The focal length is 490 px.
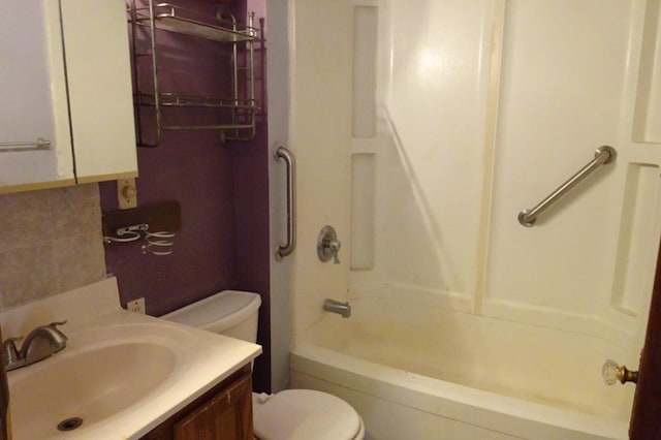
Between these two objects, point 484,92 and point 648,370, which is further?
point 484,92

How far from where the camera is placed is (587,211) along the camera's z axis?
1932 mm

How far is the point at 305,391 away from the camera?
1.67 metres

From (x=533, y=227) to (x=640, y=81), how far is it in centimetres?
66

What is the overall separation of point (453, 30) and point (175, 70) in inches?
46.2

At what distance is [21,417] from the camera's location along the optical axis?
1.04 m

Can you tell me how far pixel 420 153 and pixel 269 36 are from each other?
874 mm

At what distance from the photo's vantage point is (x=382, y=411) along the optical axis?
1747 millimetres

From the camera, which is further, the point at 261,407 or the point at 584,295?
the point at 584,295

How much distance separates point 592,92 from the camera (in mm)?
1861

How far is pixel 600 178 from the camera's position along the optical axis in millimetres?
1890

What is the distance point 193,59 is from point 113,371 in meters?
0.99

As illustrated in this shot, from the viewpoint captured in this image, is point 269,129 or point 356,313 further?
point 356,313

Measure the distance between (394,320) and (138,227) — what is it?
53.3 inches

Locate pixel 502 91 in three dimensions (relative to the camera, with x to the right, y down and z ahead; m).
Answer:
(0.70, -0.53, 1.99)

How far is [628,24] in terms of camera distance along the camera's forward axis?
177 centimetres

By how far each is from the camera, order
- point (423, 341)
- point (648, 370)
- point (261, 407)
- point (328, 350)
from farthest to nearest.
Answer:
point (423, 341) → point (328, 350) → point (261, 407) → point (648, 370)

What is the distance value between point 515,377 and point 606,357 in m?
0.38

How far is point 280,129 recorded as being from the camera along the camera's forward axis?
179cm

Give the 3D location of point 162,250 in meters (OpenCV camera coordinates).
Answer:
(-0.55, 0.10, 1.58)

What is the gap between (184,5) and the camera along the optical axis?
154 centimetres

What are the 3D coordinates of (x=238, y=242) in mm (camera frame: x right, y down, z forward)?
(-355, 85, 1875)

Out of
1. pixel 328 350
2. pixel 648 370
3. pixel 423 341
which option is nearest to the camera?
pixel 648 370
